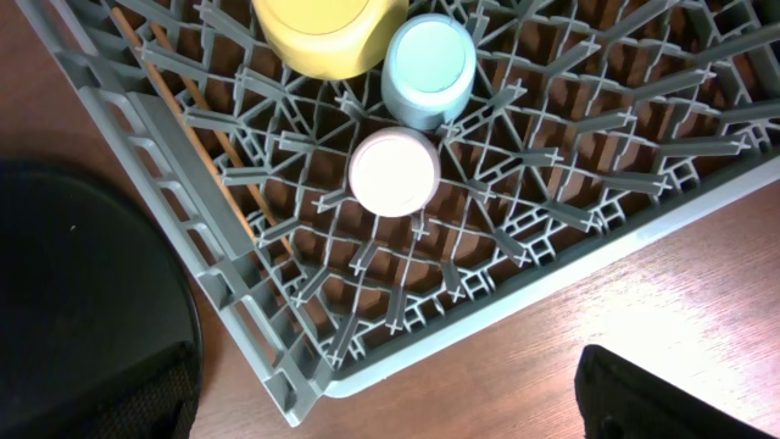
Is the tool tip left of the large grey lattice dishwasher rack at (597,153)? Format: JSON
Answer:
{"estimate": true}
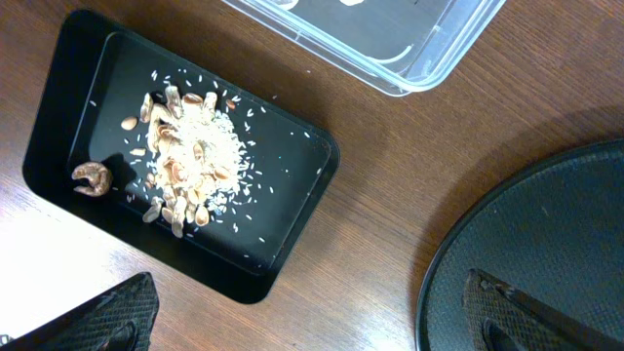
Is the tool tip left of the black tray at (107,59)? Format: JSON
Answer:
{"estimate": false}
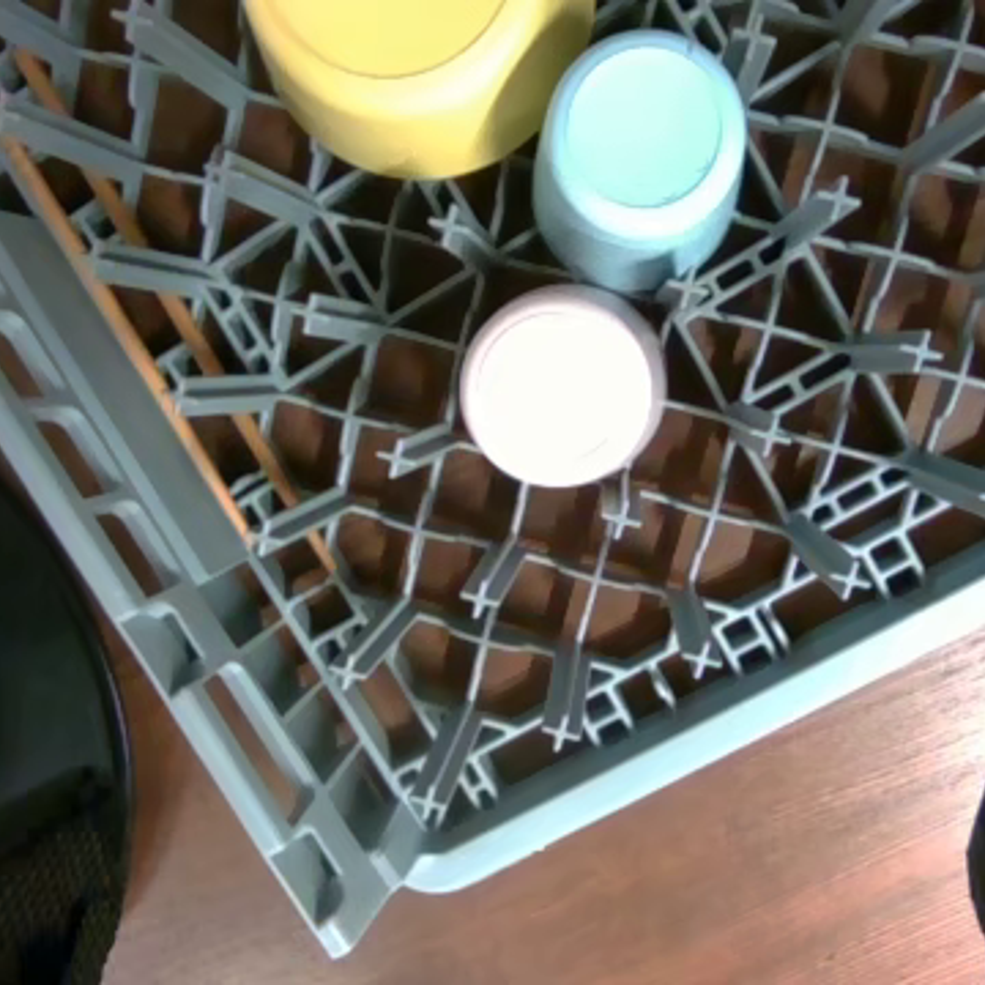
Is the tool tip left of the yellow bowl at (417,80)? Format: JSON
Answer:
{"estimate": false}
